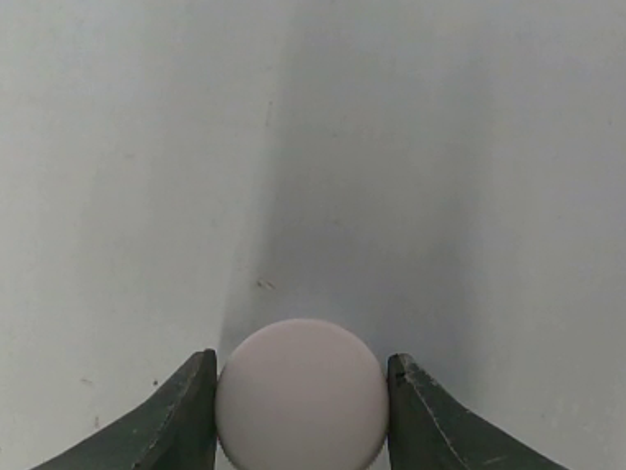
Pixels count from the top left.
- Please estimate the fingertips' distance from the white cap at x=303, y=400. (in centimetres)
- Distance is 2.1 cm.
